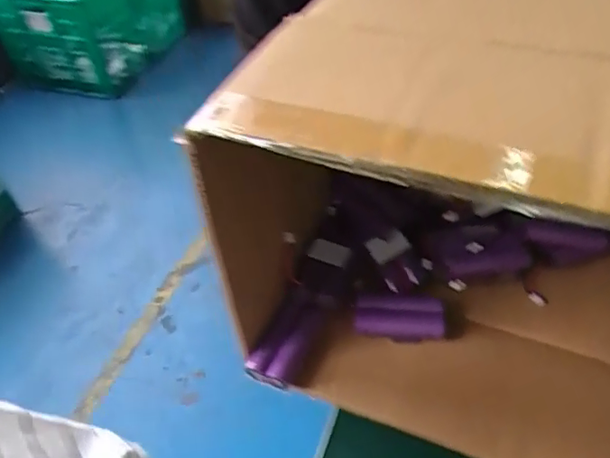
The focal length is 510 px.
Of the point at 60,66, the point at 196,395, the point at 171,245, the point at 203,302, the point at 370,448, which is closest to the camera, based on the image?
the point at 370,448

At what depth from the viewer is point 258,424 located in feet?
3.793

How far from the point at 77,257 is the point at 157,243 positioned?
0.837 ft

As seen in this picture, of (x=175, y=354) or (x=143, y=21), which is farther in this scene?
(x=143, y=21)

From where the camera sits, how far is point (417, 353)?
376mm

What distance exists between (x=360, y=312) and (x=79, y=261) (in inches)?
52.43

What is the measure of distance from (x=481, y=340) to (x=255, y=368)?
0.168 meters

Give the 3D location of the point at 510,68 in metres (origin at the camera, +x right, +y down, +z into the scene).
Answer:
(0.098, -0.077, 0.242)

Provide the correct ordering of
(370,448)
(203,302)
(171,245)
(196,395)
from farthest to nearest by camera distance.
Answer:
(171,245) > (203,302) > (196,395) > (370,448)

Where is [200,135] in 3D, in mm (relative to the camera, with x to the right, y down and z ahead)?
(-46, -42, 231)

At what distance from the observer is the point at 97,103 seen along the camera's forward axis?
6.436 feet

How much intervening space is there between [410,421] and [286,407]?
850mm

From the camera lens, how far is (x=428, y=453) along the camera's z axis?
346 millimetres

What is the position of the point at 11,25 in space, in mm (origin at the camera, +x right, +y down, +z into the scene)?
(-1053, -730, 1916)

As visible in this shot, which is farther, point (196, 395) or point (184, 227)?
point (184, 227)

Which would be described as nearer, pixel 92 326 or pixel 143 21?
pixel 92 326

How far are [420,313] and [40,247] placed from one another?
146.8 cm

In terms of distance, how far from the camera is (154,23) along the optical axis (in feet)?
6.818

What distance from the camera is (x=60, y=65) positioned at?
2.071 meters

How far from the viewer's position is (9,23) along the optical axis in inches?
74.94

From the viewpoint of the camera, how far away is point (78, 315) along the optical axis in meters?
1.416

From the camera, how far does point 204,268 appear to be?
53.07 inches

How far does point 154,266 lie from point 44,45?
1.131 m
